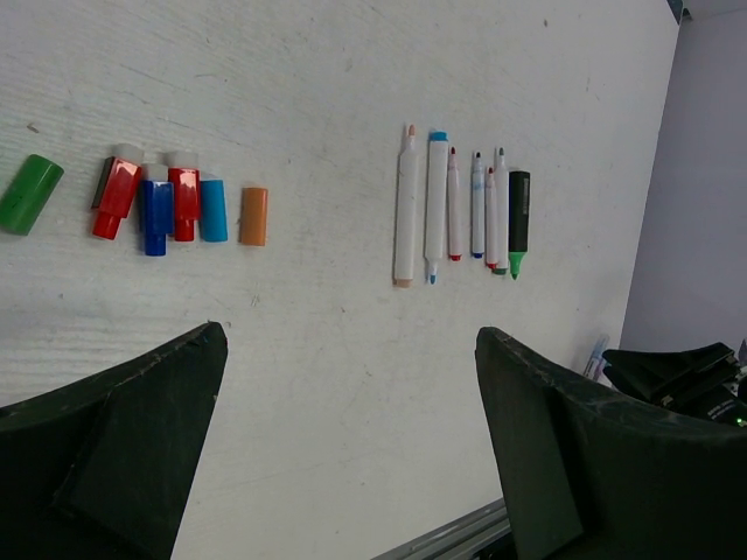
Input: can u tell if the thin glossy white pen barrel at 409,158 is left or right of gripper
Output: right
Input: From fingertips to the green cap at 37,177, what's the distance in centimeters? Roughly is fine. Leave out the unit.
Output: 13
Input: How far must the end effector move forward until its tips are level with the thin glossy white pen barrel at 409,158 in centimeters? Roughly is fine. Leave out the unit.
Output: 18
